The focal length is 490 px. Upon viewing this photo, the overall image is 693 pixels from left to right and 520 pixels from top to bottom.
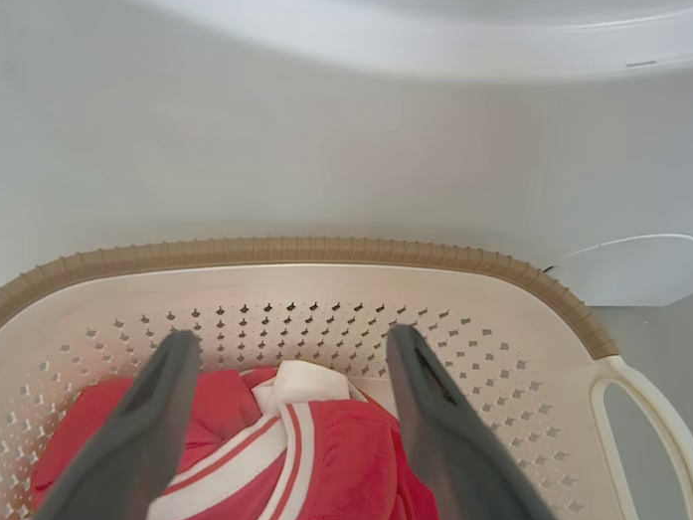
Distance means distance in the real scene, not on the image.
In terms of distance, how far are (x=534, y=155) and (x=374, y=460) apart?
0.163 m

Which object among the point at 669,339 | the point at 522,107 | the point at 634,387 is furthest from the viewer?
the point at 669,339

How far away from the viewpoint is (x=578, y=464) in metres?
0.238

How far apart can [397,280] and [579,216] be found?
97 mm

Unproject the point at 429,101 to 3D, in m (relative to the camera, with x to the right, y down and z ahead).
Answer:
(0.027, -0.052, 0.165)

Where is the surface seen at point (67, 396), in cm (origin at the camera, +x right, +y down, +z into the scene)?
(-13.2, 6.5, 22.3)

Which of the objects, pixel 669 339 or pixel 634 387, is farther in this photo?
pixel 669 339

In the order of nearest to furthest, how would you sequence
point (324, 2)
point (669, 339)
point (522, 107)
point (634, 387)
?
point (324, 2) < point (522, 107) < point (634, 387) < point (669, 339)

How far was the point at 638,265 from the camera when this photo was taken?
13.00 inches

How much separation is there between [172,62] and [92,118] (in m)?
0.036

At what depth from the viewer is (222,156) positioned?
0.175 meters

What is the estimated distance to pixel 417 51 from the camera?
0.155 meters

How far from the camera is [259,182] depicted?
0.192m

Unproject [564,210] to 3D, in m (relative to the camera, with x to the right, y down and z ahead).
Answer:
(0.104, -0.024, 0.246)

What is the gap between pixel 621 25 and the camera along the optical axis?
0.531ft

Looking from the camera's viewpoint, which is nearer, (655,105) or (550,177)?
(655,105)

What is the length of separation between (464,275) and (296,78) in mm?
134

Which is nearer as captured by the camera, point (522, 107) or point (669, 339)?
point (522, 107)

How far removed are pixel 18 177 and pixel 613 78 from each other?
211 millimetres

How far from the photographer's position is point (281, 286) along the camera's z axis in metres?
0.235

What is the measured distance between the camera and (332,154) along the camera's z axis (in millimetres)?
183

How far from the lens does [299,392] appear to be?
0.845ft

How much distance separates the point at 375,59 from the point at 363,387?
21.1cm
